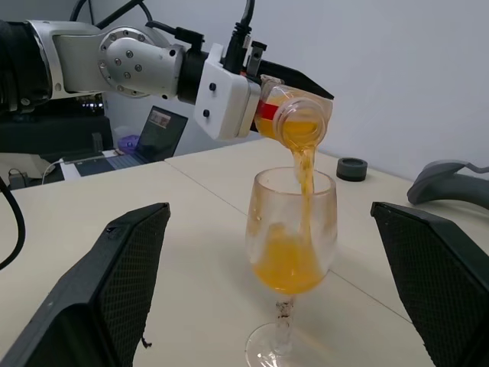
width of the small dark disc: 0.061 m.
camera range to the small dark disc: 0.648 m.
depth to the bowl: 0.223 m.
